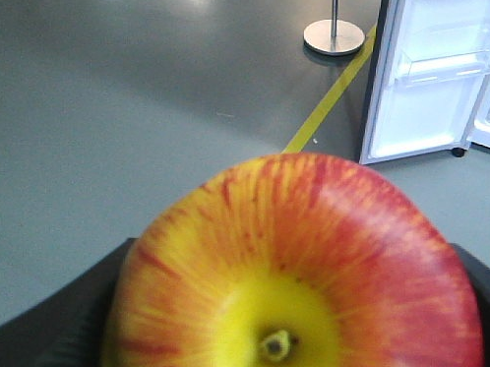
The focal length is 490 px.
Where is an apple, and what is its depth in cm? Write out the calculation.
Position in the image: (294, 283)
Edge pixels: (119, 279), (467, 279)
Span in the image = 467 − 119 = 348 px
Physical span ≈ 6.5 cm
Distance from the camera = focal length × physical span / span in the image = 490 × 6.5 / 348 = 9.2 cm
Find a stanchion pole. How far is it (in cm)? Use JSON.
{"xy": [332, 36], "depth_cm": 216.7}
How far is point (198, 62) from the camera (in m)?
2.068
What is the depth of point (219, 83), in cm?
196.9
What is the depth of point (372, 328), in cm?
8.2
